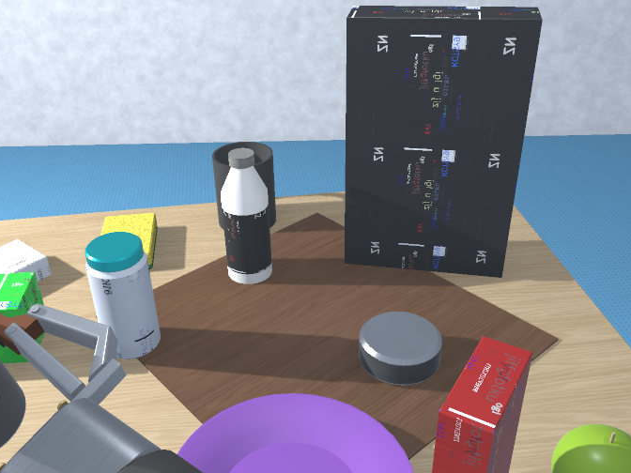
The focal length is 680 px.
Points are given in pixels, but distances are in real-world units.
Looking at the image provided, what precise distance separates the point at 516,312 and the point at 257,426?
0.345 meters

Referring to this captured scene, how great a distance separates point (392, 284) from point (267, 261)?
0.158 metres

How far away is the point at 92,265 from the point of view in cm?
67.4

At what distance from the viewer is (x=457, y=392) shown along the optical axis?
466 mm

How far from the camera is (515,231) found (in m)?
0.959

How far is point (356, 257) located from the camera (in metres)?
0.884

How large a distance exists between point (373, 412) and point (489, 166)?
1.018 feet

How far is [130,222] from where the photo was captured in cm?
94.5

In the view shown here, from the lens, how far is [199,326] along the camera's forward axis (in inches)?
30.93

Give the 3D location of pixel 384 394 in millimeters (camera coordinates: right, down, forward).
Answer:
(69, 159, 691)

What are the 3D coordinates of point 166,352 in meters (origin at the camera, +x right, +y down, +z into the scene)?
(-0.165, 0.129, 0.747)

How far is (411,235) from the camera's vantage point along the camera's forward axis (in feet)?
2.793

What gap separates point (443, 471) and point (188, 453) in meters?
0.240

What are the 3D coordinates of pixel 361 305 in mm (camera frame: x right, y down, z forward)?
(54, 82, 816)

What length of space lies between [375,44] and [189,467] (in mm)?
568

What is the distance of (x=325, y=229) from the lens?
0.966 metres

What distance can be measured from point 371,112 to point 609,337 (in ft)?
1.183

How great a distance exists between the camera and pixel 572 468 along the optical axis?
0.551 m
